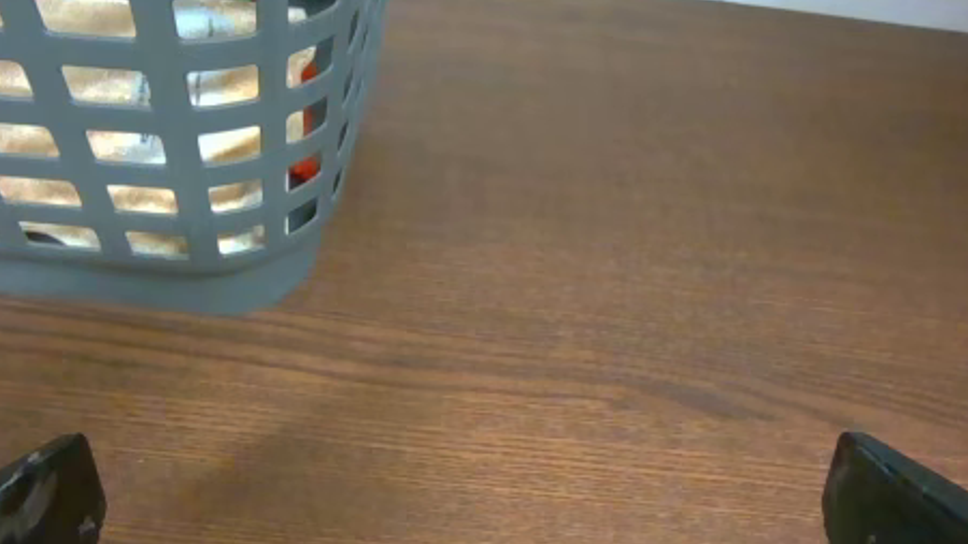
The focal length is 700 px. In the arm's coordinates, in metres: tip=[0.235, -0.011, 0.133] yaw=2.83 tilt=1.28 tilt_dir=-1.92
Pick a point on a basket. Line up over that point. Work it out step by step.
Basket: pixel (33, 155)
Where the gripper would land: below the picture
Gap right in the picture ≈ -0.138 m
Gap up in the picture ≈ 0.135 m
Picture right, in the arm's axes = (cos(yaw), sin(yaw)) = (cos(2.83), sin(2.83)) = (-0.952, 0.307)
Picture up, in the arm's axes = (-sin(yaw), cos(yaw)) = (-0.307, -0.952)
Move = gap right × picture right + gap up × picture up = -0.138 × (-0.952, 0.307) + 0.135 × (-0.307, -0.952) = (0.090, -0.171) m
New position = tip + move = (0.235, -0.011) + (0.090, -0.171) = (0.325, -0.182) m
Distance to move = √(0.090² + (-0.171)²) = 0.193 m
Lined up before moving (within 0.02 m)? 0.193 ≥ 0.02, so no
